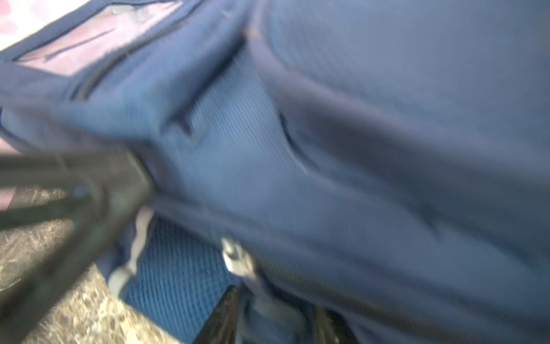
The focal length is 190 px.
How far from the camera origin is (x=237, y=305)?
81mm

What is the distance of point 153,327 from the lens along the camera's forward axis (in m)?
0.18

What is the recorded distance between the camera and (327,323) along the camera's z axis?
0.224 feet

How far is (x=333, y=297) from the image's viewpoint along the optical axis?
79 millimetres

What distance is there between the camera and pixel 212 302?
10.6 cm

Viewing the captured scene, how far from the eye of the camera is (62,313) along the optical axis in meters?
0.21

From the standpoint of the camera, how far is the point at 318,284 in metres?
0.08

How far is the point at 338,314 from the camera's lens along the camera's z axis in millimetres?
73
